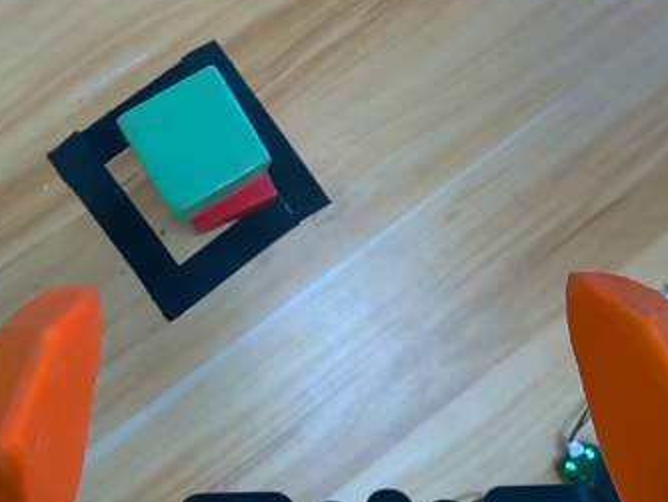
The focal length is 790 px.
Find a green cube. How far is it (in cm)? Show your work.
Location: (199, 149)
Edge pixels: (164, 90), (227, 196)
Span in the image = sqrt((227 - 164)^2 + (196 - 90)^2) = 123 px
True span: about 5.0 cm
Depth = focal length * true span / span in the image = 790 * 5.0 / 123 = 32.1 cm
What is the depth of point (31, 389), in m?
0.10
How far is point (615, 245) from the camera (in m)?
0.42
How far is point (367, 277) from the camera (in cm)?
40.4
